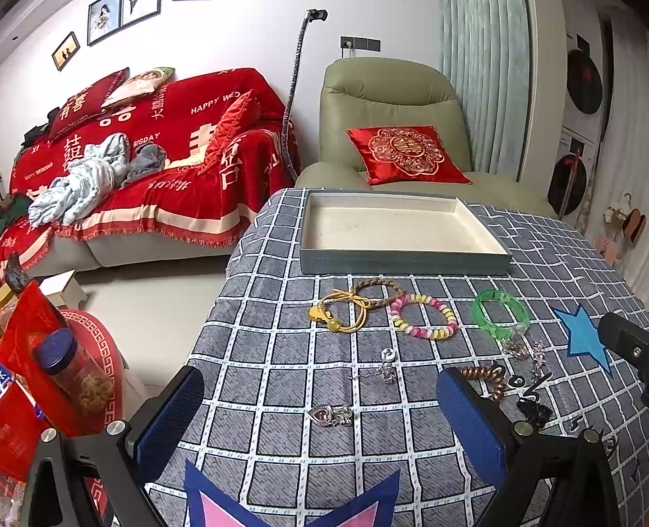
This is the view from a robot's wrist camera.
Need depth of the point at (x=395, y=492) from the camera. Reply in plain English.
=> Estimated at 136 mm.
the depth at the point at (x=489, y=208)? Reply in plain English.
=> I'd say 541 mm.
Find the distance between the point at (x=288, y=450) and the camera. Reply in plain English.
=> I'd estimate 169 mm.
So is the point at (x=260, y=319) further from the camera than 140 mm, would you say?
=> yes
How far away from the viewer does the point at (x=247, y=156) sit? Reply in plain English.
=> About 884 mm from the camera.
